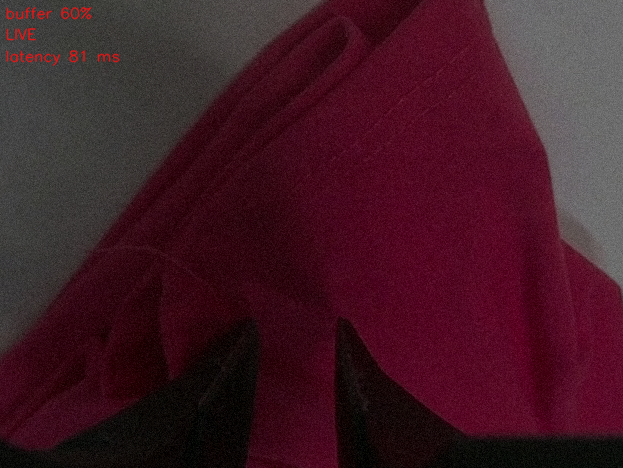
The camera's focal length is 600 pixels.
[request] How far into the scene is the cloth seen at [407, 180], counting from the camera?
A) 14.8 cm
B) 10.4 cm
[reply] A
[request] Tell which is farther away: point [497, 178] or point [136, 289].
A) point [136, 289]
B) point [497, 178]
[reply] B
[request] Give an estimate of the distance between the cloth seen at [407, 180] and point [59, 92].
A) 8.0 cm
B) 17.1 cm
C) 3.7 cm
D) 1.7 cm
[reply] A
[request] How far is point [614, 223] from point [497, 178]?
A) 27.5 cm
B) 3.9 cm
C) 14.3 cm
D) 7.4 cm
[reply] D
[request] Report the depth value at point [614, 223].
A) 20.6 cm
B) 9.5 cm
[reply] A
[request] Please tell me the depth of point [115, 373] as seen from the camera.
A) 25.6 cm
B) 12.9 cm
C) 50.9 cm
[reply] B
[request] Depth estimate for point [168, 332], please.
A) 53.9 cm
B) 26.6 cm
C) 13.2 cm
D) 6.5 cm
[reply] C
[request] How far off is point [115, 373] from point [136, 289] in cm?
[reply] 1.9 cm
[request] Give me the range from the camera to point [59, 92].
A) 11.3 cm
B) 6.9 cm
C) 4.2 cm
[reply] A
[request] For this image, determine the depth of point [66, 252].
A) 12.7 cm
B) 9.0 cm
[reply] A
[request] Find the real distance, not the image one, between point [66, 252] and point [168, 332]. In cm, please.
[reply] 2.8 cm
